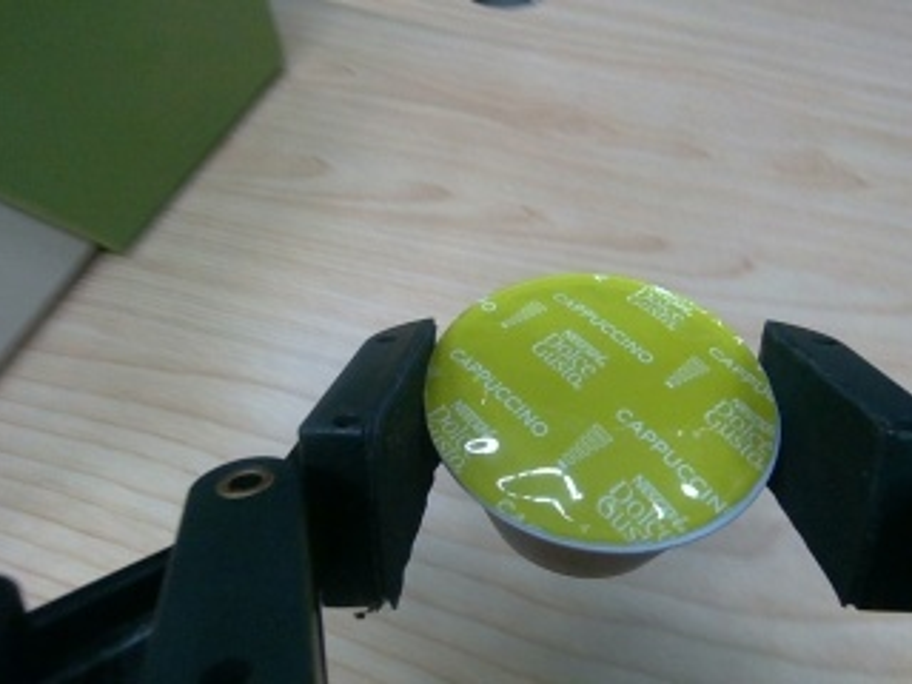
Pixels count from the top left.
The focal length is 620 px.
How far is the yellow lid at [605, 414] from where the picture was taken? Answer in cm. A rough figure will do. around 8 cm
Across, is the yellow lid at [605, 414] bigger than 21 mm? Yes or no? yes
